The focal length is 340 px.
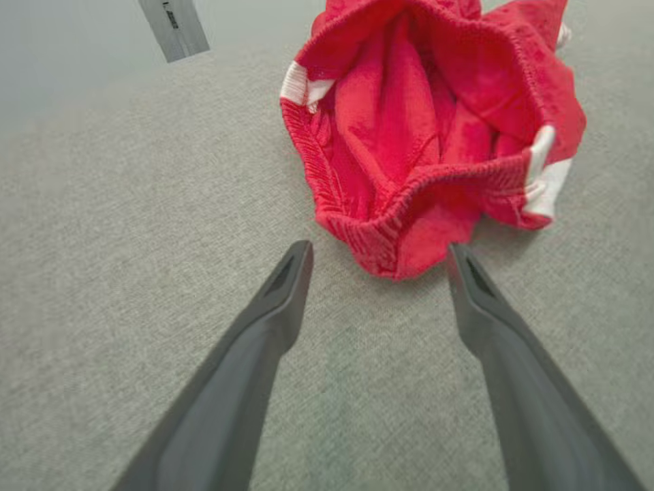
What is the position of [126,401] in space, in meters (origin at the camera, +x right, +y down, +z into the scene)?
(-0.072, 0.056, 0.128)

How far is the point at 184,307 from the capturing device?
147 mm

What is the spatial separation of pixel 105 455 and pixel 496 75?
8.69 inches

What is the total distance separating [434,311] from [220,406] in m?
0.10

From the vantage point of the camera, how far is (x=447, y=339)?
0.418ft

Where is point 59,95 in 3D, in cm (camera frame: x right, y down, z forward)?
(-42.1, -23.6, 55.3)

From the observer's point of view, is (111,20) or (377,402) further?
(111,20)

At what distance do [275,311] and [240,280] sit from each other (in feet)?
0.24

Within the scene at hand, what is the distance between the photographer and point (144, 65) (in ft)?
1.92

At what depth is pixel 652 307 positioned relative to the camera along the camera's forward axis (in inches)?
5.00

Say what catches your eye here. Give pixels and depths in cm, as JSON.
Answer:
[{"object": "garment", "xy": [424, 123], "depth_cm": 16.3}]

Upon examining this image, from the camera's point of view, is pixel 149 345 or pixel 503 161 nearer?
pixel 503 161

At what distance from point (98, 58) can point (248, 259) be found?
0.59 metres

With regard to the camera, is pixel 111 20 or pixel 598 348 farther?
pixel 111 20

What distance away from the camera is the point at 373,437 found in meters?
0.11

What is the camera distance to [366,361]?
12.6cm

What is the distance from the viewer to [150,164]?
209 millimetres

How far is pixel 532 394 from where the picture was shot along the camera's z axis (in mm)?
57
